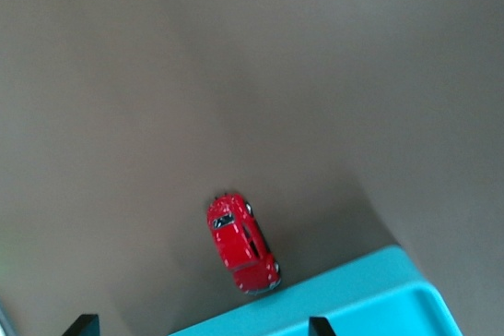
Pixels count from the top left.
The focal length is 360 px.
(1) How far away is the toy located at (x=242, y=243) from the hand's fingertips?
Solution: That's about 0.160 meters.
